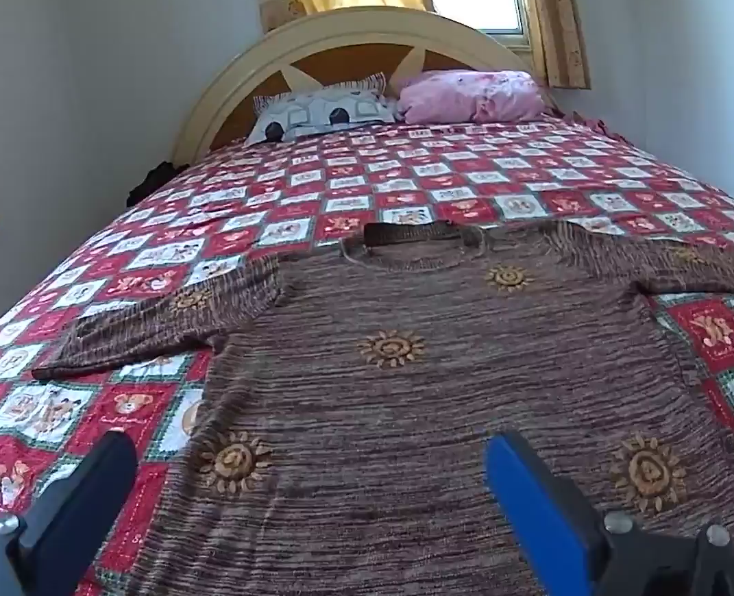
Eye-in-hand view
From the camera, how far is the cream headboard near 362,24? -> 1613 mm.
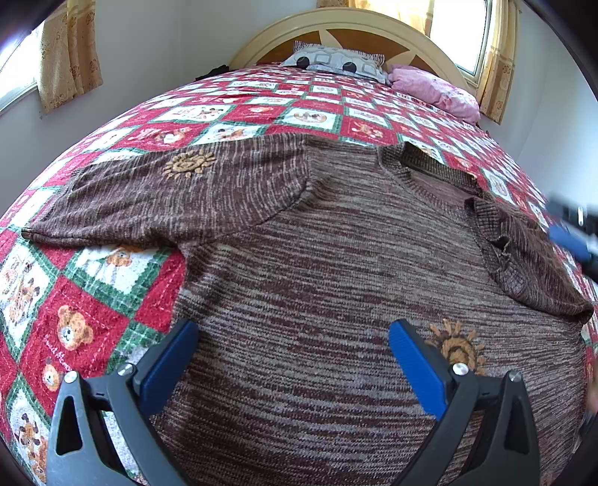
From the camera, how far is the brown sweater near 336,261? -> 141 mm.
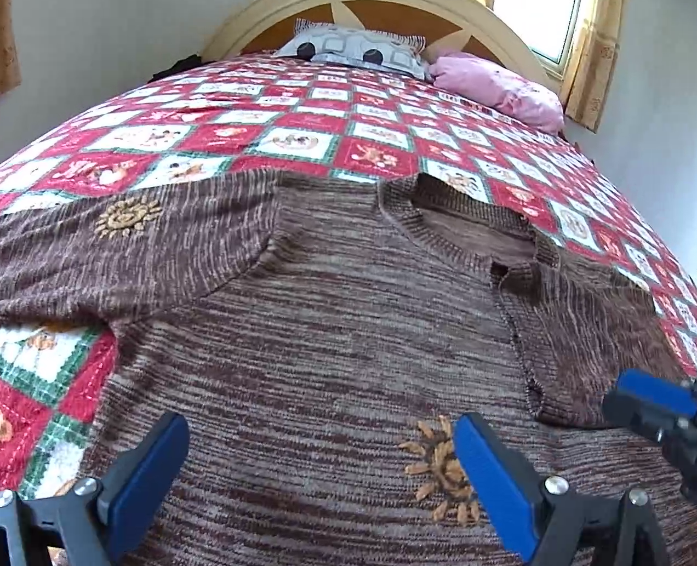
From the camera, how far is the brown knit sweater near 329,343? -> 169 mm.
